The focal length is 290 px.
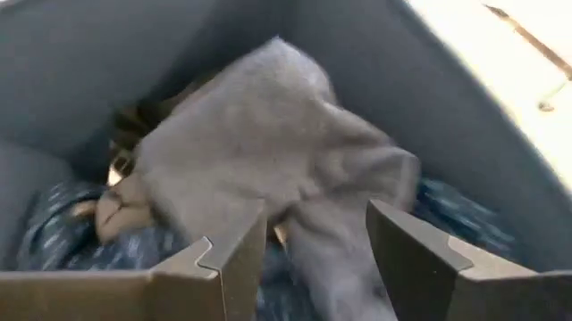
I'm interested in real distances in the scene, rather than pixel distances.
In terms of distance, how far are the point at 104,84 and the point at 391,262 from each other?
0.772ft

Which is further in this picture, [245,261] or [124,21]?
[124,21]

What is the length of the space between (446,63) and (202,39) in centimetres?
19.1

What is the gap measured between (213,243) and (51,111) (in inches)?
8.45

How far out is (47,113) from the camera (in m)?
0.207

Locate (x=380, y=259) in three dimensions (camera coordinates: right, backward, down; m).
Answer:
(0.029, -0.093, 0.032)

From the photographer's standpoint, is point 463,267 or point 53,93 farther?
point 53,93

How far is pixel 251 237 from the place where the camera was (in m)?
0.081

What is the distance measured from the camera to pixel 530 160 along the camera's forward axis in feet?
0.467

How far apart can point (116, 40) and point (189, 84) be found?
0.237ft

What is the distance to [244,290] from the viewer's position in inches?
2.99

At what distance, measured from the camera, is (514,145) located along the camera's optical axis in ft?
0.480

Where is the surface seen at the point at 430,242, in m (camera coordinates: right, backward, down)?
(0.034, -0.069, 0.020)

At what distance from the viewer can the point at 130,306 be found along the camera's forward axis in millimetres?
35

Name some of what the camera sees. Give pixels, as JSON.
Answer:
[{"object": "bin", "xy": [357, 53]}]

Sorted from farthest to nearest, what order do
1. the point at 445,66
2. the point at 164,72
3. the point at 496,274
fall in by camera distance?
the point at 164,72 > the point at 445,66 > the point at 496,274

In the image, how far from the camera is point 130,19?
19.8cm

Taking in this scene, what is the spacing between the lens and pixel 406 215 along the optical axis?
0.292 ft
